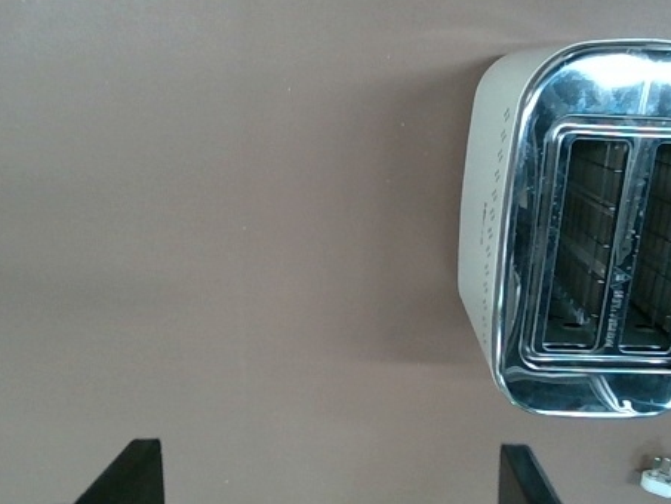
Input: hey which is further back, point (536, 39) or point (375, 445)
Output: point (375, 445)
Input: ok so point (434, 335) and point (659, 380), which one is further away from the camera in this shot
Output: point (434, 335)
Input: How far away from the viewer does point (464, 186) sit, in inches?
Output: 19.7
Input: Tell me the distance from the viewpoint to point (70, 285). Answer in inches.
Output: 22.4
Input: Depth to point (254, 199), please. Answer in inches.
Output: 21.0
Input: how far is it point (70, 285) to point (659, 380)
Answer in inches.
Output: 20.3
